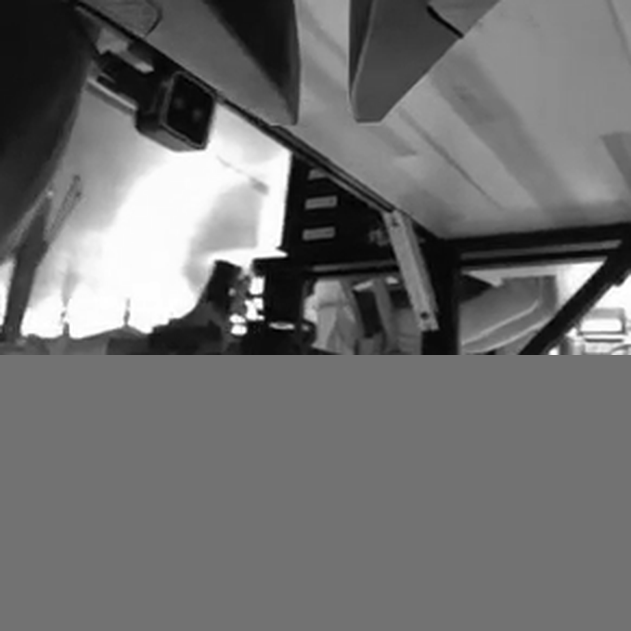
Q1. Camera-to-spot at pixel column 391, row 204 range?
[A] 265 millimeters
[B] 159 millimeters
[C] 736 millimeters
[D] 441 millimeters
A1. [C]

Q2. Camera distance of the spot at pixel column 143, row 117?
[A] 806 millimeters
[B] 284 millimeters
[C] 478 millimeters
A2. [C]

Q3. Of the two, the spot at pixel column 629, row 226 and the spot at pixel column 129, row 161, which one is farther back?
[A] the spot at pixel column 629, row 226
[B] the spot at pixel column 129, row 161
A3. [B]

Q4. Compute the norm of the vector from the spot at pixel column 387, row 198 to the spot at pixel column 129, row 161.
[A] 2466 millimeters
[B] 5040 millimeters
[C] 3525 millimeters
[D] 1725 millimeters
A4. [A]

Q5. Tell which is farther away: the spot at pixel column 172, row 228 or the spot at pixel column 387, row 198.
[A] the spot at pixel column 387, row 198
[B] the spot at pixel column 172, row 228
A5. [B]

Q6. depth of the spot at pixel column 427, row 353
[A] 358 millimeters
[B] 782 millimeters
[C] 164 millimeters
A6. [B]

